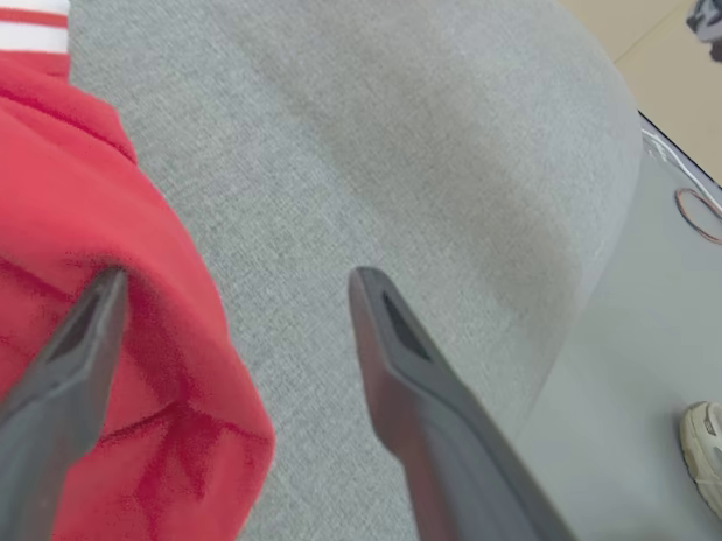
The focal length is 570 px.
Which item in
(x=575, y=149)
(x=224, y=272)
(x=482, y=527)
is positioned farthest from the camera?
(x=575, y=149)

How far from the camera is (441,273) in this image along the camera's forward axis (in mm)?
258

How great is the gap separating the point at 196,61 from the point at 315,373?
138mm

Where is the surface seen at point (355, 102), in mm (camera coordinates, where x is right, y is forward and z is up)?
(-3, 279, 82)

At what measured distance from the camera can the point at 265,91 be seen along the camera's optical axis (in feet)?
0.801

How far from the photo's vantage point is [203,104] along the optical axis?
0.719 ft

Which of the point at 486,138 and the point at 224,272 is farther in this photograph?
the point at 486,138

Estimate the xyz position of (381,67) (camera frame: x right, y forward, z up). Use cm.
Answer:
(1.1, 30.6, 10.9)

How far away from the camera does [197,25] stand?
0.240 meters

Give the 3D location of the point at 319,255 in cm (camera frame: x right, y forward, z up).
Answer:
(-1.7, 22.0, 0.6)

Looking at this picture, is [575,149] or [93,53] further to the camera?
[575,149]

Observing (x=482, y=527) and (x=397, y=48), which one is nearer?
(x=482, y=527)

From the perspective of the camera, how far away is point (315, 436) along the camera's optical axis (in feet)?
0.618

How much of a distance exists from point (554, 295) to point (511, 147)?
92mm

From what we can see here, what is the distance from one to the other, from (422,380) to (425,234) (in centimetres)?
18.5

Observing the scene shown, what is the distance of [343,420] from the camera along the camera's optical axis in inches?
7.74

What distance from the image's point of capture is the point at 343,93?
276 mm

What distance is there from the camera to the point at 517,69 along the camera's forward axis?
0.392 meters

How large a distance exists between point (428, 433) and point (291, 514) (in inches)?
4.49

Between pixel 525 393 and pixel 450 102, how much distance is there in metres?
0.163

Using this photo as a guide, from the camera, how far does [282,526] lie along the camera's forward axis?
171 mm

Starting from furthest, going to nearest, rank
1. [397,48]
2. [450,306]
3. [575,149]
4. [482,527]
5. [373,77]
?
[575,149] → [397,48] → [373,77] → [450,306] → [482,527]

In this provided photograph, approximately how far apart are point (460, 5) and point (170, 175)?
28.7 centimetres
